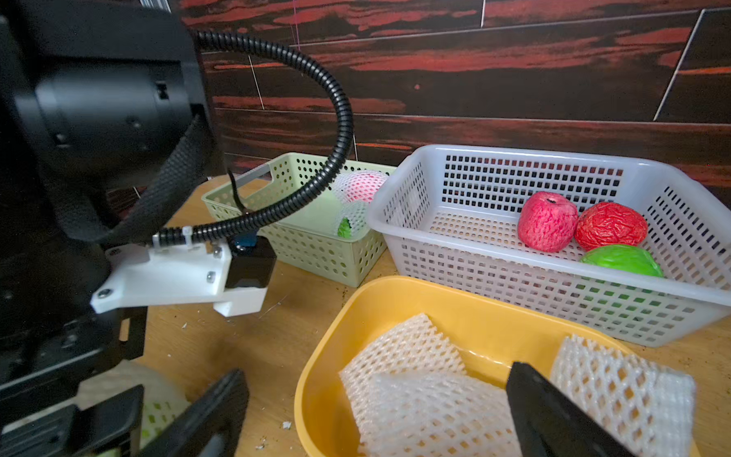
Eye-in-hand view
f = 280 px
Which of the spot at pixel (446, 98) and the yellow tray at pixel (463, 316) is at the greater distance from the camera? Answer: The spot at pixel (446, 98) is more distant.
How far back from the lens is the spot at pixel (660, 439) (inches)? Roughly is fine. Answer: It's roughly 6 in from the lens.
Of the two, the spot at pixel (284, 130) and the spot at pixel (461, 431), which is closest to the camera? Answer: The spot at pixel (461, 431) is closest.
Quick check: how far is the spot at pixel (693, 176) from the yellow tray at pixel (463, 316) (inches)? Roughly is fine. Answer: They're about 15 in apart.
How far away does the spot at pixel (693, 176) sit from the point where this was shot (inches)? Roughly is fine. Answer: The depth is 14 in.
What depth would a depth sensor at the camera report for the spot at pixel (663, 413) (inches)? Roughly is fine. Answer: 6 in from the camera.
